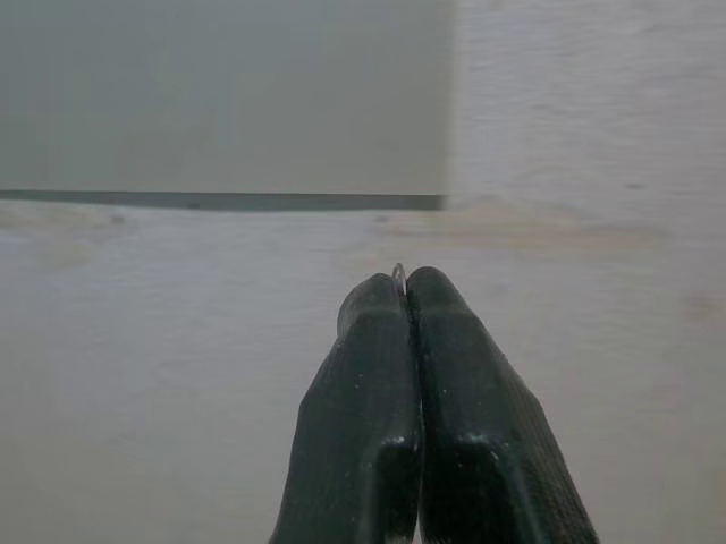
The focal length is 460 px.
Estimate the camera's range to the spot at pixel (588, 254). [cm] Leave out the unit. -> 23.7
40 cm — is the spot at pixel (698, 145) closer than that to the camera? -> Yes
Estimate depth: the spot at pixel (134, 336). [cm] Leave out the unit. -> 30.4
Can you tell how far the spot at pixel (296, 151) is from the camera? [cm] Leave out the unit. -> 23.3
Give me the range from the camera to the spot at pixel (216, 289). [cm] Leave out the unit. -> 27.8
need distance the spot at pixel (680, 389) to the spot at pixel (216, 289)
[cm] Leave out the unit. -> 27.9
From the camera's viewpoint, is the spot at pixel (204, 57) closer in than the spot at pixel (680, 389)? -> Yes
